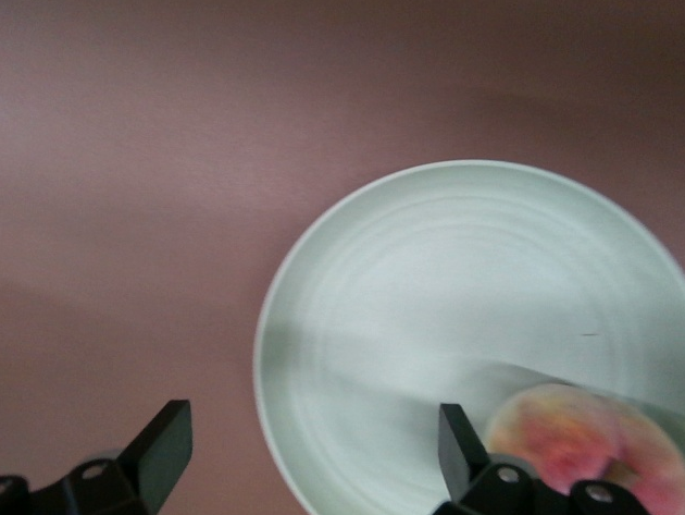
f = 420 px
**distance camera the point at (x=650, y=171)**
21.6 cm.

**distance camera the point at (x=189, y=203)**
27.5 cm.

**distance camera the point at (x=390, y=167)**
24.6 cm.

**distance camera the point at (x=468, y=158)**
23.7 cm.

**distance camera the point at (x=472, y=360)**
23.3 cm.

